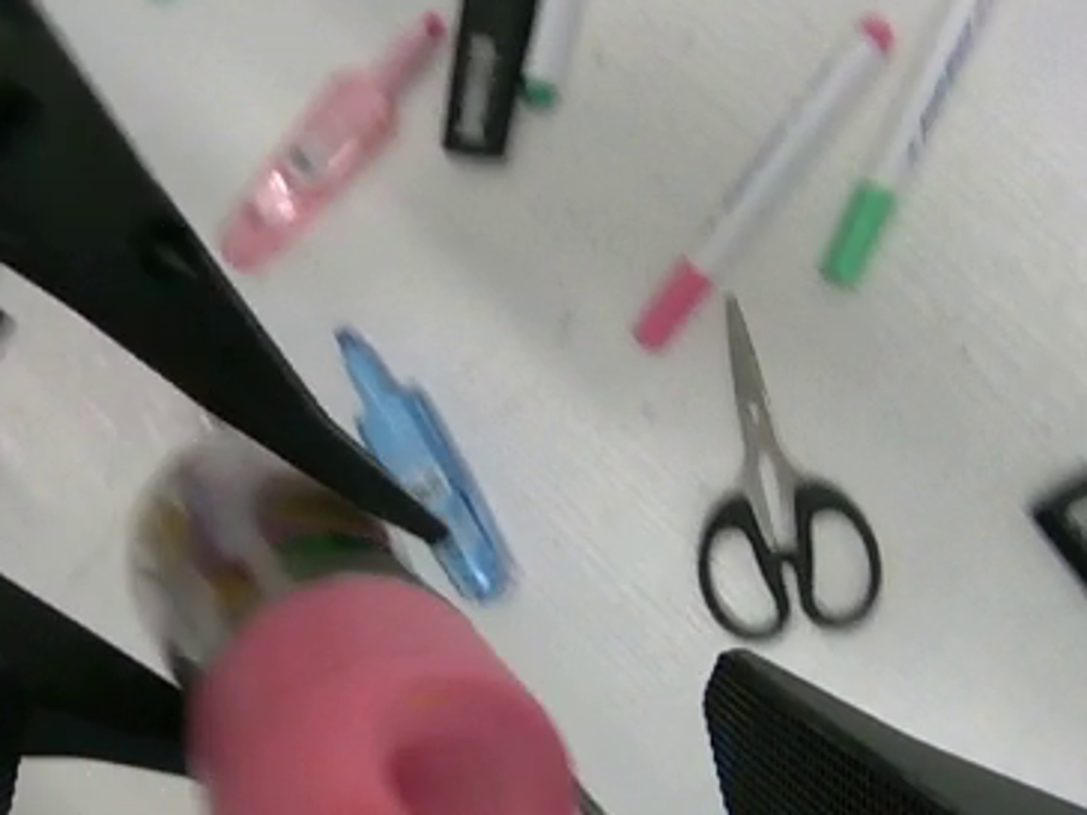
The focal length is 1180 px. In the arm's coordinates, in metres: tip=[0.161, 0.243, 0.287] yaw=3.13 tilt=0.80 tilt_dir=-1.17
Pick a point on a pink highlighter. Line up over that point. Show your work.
Pink highlighter: pixel (347, 123)
Spot straight below the gripper: (364, 649)
Offset right in the image ≈ -0.123 m
Offset up in the image ≈ 0.112 m
Image right, in the arm's axes = (cos(yaw), sin(yaw)) = (cos(3.13), sin(3.13)) = (-1.000, 0.012)
Image up, in the arm's axes = (-sin(yaw), cos(yaw)) = (-0.012, -1.000)
Move = offset right × image right + offset up × image up = -0.123 × (-1.000, 0.012) + 0.112 × (-0.012, -1.000) = (0.122, -0.113) m
Target = tip + move = (0.161, 0.243) + (0.122, -0.113) = (0.283, 0.130) m
Distance to move = √(0.122² + (-0.113)²) = 0.166 m
Lined up before the move (within 0.02 m)? 0.166 ≥ 0.02, so no
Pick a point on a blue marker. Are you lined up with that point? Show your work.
Blue marker: pixel (401, 428)
Spot straight below the gripper: (364, 649)
Offset right in the image ≈ -0.100 m (measured parallel to the ground, though from here the point appears right of the landing spot)
Offset up in the image ≈ 0.002 m
Image right, in the arm's axes = (cos(yaw), sin(yaw)) = (cos(3.13), sin(3.13)) = (-1.000, 0.012)
Image up, in the arm's axes = (-sin(yaw), cos(yaw)) = (-0.012, -1.000)
Move = offset right × image right + offset up × image up = -0.100 × (-1.000, 0.012) + 0.002 × (-0.012, -1.000) = (0.100, -0.003) m
Target = tip + move = (0.161, 0.243) + (0.100, -0.003) = (0.261, 0.240) m
Distance to move = √(0.100² + (-0.003)²) = 0.100 m
Lined up (within 0.02 m)? 0.100 ≥ 0.02, so no
